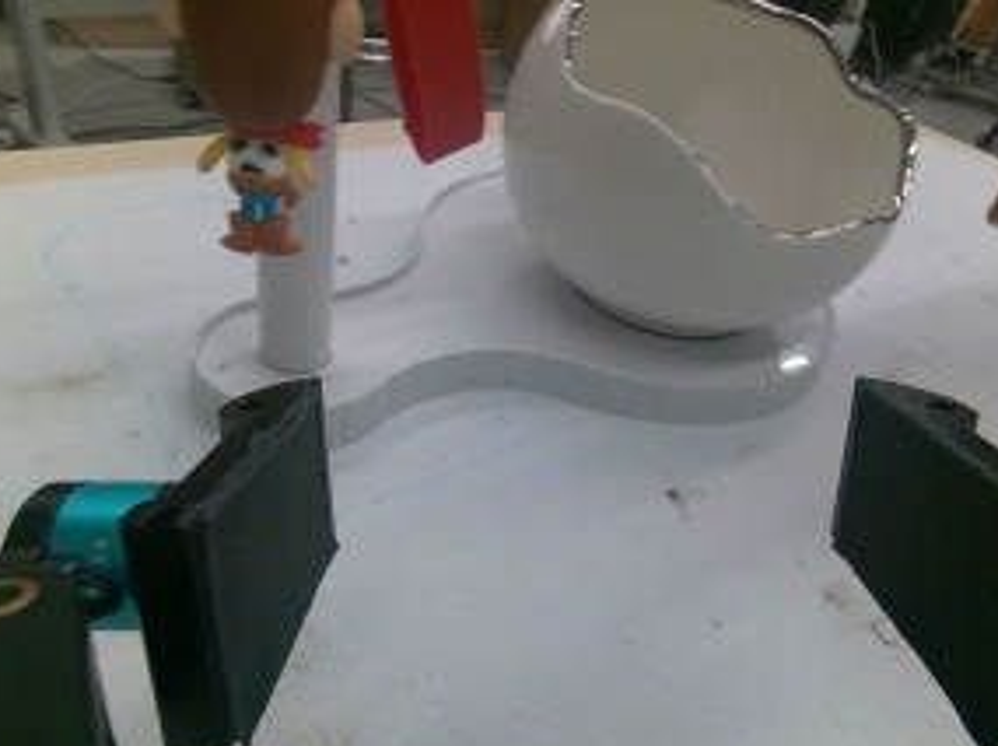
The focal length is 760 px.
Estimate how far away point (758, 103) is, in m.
0.294
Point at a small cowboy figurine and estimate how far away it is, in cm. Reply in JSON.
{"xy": [267, 166], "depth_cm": 14.7}
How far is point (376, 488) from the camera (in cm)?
20.7
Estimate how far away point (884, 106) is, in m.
0.265
